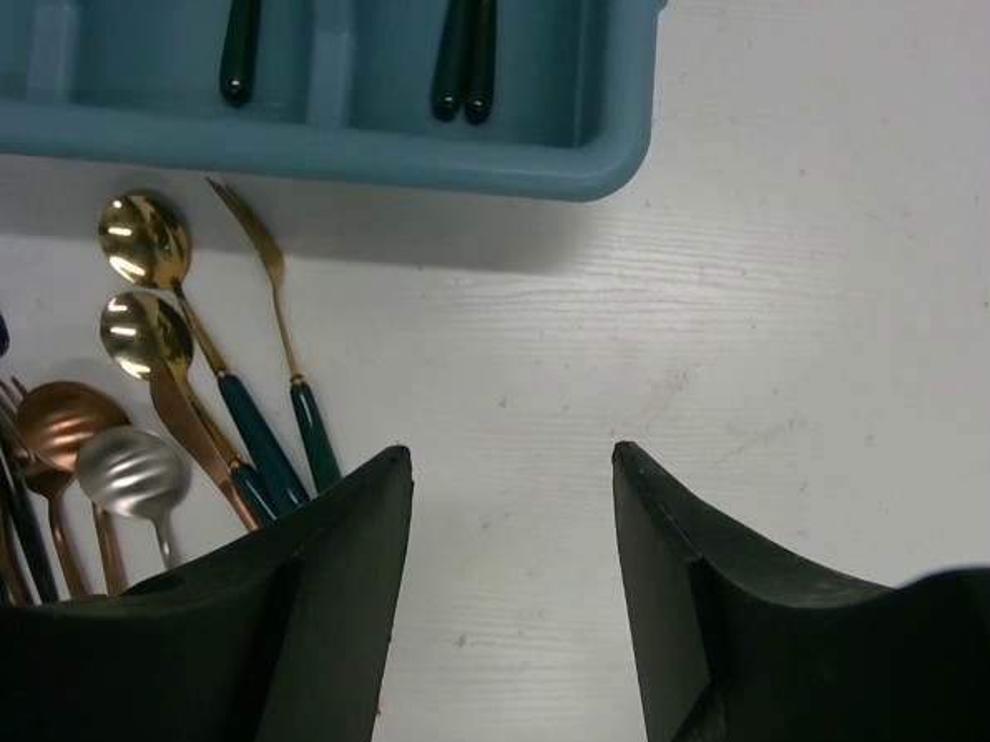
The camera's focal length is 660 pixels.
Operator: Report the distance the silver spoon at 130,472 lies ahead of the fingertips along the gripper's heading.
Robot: The approach-axis offset between the TCP and the silver spoon at 130,472 is 8.5 centimetres.
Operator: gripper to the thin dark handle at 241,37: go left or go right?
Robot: With the gripper as reference, the thin dark handle at 241,37 sits to the left.
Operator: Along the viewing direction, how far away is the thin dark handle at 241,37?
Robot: The thin dark handle at 241,37 is at a depth of 32.4 centimetres.
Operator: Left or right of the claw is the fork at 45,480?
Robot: Relative to my fingers, the fork at 45,480 is on my left.
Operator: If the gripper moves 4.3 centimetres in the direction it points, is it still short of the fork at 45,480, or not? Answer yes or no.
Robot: yes
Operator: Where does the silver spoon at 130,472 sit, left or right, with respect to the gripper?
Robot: To line up with the silver spoon at 130,472, the gripper must shift left.
